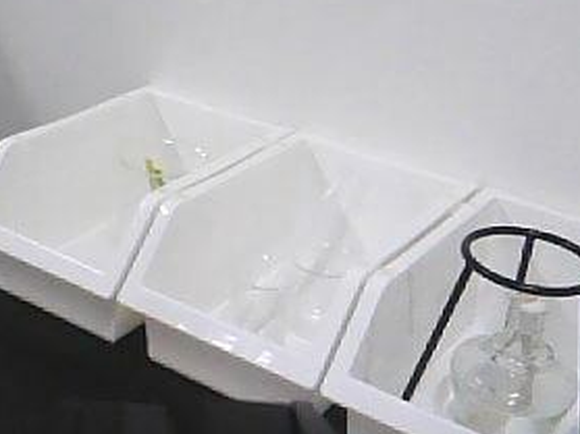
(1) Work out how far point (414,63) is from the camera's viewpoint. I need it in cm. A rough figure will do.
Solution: 79
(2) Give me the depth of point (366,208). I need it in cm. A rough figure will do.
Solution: 84
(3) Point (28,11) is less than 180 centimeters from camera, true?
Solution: yes
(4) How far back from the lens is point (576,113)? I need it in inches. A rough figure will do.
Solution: 29
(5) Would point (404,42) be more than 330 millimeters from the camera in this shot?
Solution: yes
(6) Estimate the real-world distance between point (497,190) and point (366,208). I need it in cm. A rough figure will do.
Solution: 11
